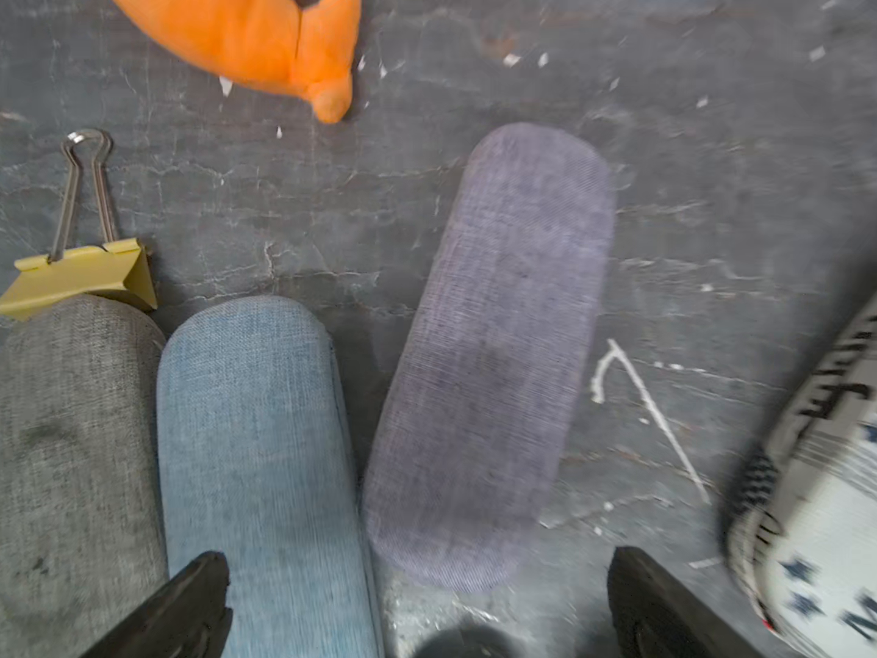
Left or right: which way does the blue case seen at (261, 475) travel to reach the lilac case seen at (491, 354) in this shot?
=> Right
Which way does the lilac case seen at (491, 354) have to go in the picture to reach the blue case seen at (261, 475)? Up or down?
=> Down
